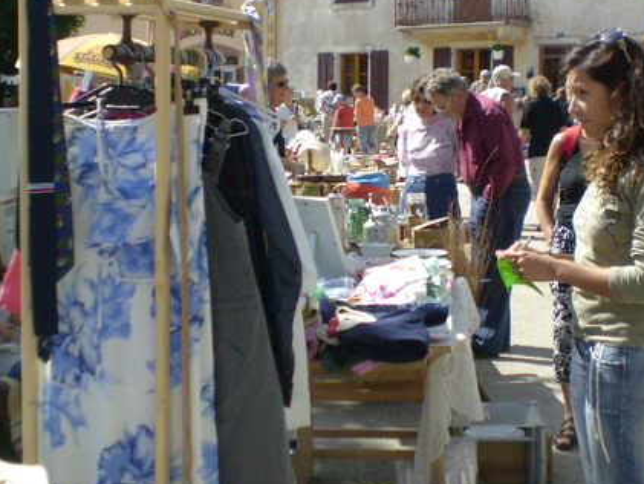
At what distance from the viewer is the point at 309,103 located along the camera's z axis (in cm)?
2642

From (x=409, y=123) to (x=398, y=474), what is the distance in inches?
152

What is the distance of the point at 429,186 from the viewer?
7.50 meters

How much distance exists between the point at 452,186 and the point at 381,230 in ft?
7.05

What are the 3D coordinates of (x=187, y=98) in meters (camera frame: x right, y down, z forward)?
(-0.38, -0.40, 3.10)

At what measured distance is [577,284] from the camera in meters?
2.82

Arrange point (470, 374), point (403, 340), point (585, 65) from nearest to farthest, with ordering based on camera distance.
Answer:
1. point (585, 65)
2. point (403, 340)
3. point (470, 374)

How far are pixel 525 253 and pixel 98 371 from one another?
1.21 meters

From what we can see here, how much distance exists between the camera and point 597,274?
278 cm

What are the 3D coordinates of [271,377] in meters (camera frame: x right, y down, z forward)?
(-0.14, 0.37, 3.08)

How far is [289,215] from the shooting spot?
316 centimetres

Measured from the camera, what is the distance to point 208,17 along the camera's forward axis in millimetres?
3309

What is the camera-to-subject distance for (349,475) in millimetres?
4945

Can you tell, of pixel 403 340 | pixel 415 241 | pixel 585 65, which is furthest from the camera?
pixel 415 241

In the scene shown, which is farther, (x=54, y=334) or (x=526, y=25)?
(x=526, y=25)

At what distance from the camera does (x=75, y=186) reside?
10.0ft

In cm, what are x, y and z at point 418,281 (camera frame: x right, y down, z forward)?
(36, 15, 420)

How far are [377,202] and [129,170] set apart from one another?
4.22 metres

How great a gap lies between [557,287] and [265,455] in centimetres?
198

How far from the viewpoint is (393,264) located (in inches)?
178

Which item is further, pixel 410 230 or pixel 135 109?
pixel 410 230

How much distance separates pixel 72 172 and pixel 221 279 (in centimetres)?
50

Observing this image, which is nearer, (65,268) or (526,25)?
(65,268)
